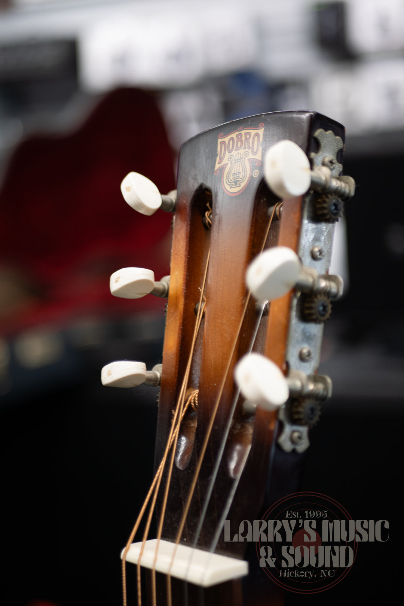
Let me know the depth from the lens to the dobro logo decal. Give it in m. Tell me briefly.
Depth: 0.325 m.
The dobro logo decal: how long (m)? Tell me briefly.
Looks like 0.026 m.
